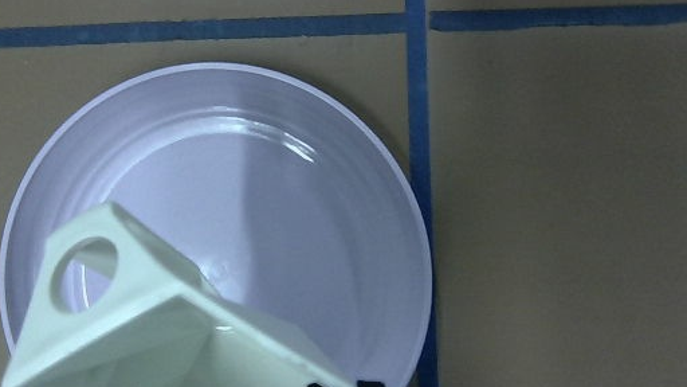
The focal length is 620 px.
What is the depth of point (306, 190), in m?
0.300
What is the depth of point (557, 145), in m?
0.301
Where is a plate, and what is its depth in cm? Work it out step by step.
Pixel: (240, 161)
Edges: (17, 190), (429, 249)
Size in pixels = sqrt((429 - 17)^2 + (249 - 190)^2) = 416 px
Physical size ≈ 18.9 cm
Depth = focal length * physical size / size in pixels = 620 * 18.9 / 416 = 28.2 cm
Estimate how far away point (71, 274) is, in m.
0.299
